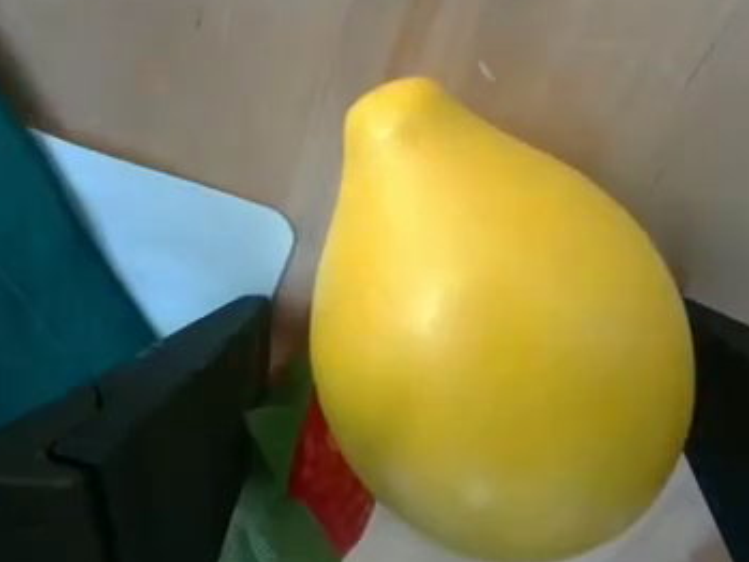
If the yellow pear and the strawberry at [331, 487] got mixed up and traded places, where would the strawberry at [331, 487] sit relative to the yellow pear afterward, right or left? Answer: right
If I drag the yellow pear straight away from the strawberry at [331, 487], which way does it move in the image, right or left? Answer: right
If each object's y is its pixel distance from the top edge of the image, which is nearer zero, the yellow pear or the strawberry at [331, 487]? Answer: the yellow pear
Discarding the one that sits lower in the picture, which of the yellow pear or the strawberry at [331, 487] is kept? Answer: the yellow pear
